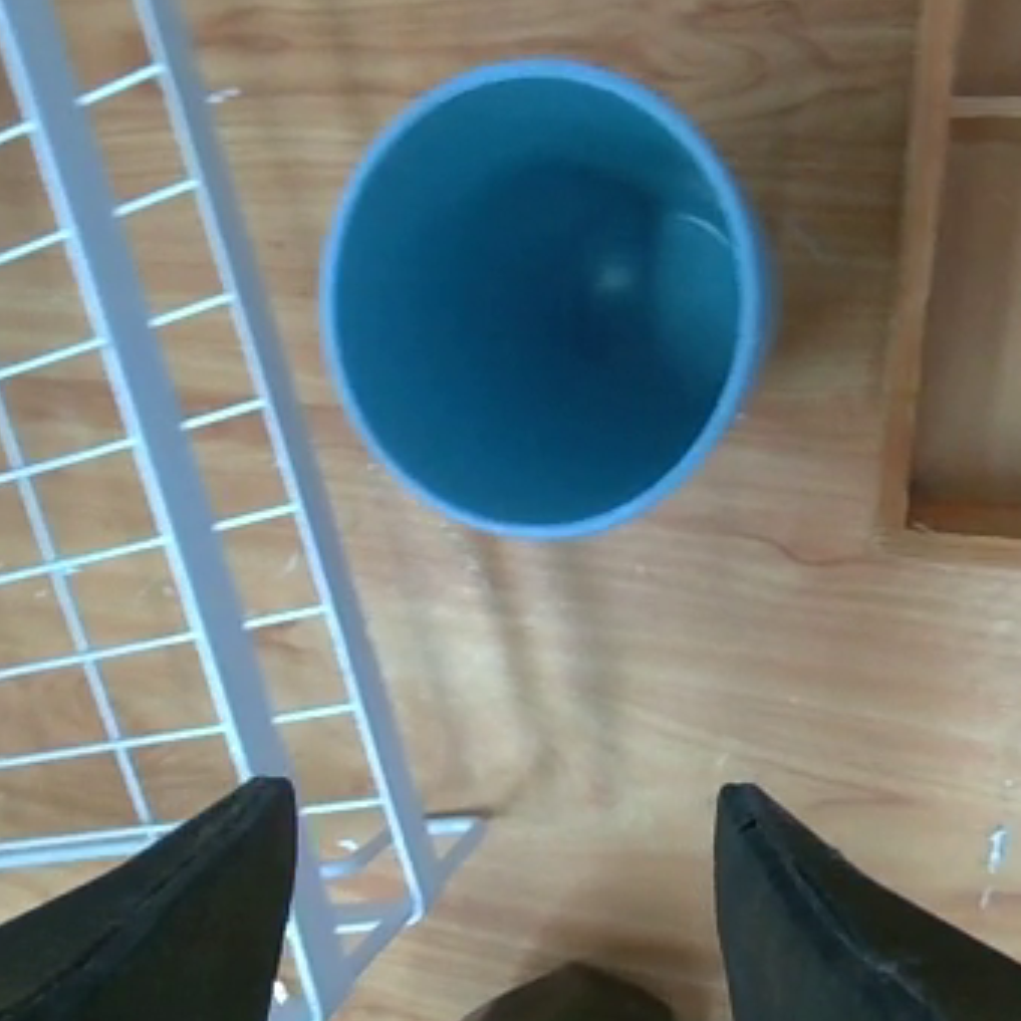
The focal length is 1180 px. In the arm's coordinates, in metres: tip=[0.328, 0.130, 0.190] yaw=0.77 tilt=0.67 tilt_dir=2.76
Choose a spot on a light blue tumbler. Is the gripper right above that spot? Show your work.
Light blue tumbler: at (549, 278)
Spot straight below the gripper: (729, 575)
Error right in the picture ≈ -0.044 m
Error up in the picture ≈ 0.074 m
Picture right, in the arm's axes = (cos(yaw), sin(yaw)) = (cos(0.77), sin(0.77)) = (0.718, 0.696)
Picture up, in the arm's axes = (-sin(yaw), cos(yaw)) = (-0.696, 0.718)
Move = error right · picture right + error up · picture up = -0.044 · (0.718, 0.696) + 0.074 · (-0.696, 0.718) = (-0.083, 0.023) m
Target = tip + move = (0.328, 0.130) + (-0.083, 0.023) = (0.245, 0.153) m
Distance to move = √((-0.083)² + 0.023²) = 0.086 m
Lined up (within 0.02 m)? 0.086 ≥ 0.02, so no
